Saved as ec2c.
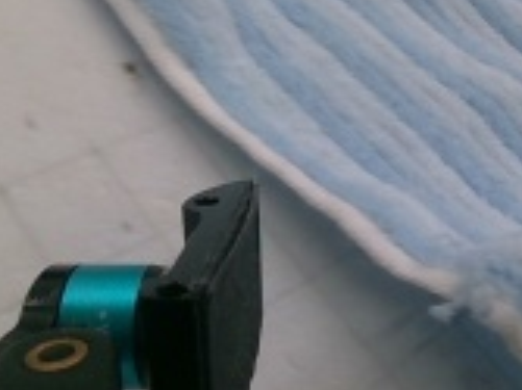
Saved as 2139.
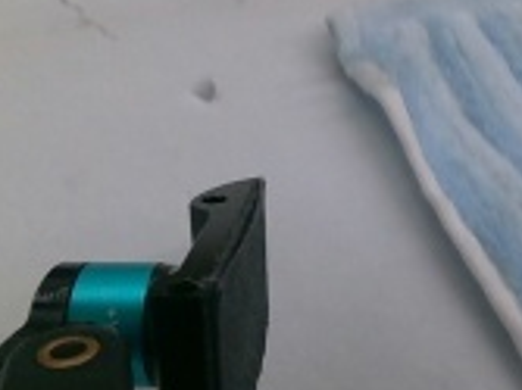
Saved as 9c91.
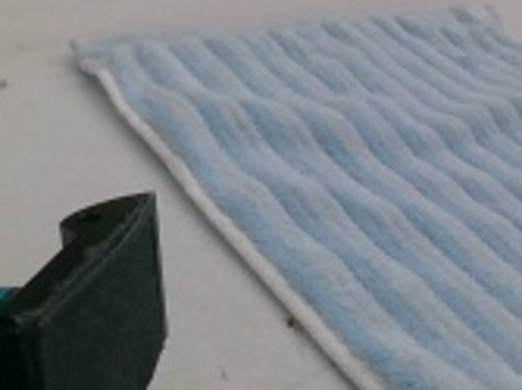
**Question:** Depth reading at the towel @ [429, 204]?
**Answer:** 256 mm

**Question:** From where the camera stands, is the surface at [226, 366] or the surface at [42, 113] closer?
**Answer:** the surface at [226, 366]

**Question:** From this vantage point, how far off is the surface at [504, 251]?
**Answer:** 239 mm

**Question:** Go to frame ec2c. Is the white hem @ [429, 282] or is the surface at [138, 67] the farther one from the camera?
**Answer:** the surface at [138, 67]

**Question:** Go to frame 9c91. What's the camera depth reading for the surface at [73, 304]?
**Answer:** 75 mm

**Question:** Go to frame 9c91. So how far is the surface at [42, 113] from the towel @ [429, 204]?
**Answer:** 149 mm

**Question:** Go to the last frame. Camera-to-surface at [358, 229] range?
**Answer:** 235 mm

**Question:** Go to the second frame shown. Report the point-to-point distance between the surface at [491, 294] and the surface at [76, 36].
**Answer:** 111 mm

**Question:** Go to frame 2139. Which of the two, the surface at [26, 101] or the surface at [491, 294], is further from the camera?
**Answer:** the surface at [26, 101]

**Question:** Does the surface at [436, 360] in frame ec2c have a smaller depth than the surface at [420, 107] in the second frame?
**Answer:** yes

